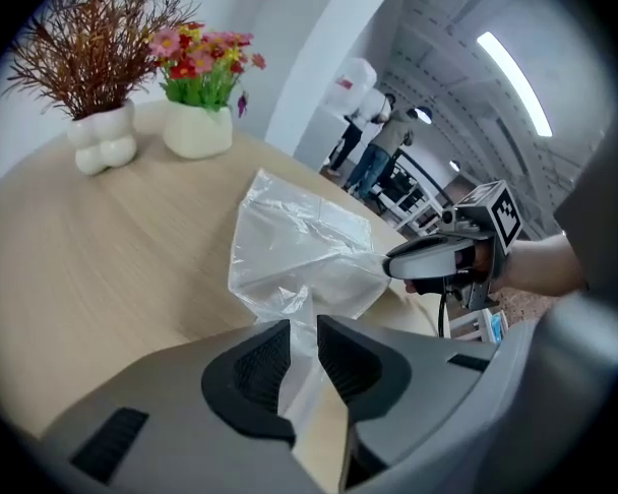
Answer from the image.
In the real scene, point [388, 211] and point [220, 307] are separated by 301.2 cm, point to point.
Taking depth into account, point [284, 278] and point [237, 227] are 7.5 cm apart.
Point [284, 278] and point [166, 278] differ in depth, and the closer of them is point [166, 278].
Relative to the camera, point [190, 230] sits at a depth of 12.8 cm.
